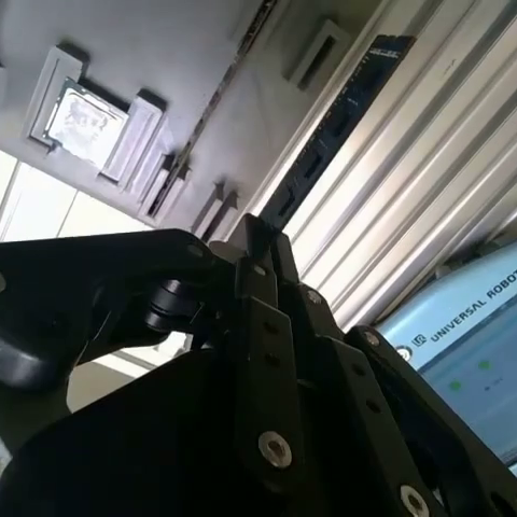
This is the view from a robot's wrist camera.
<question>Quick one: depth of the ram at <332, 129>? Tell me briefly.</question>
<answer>In this image, the depth of the ram at <332, 129> is roughly 0.137 m.</answer>
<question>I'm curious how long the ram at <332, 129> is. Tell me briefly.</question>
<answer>Taking its longest dimension, the ram at <332, 129> measures about 0.071 m.</answer>
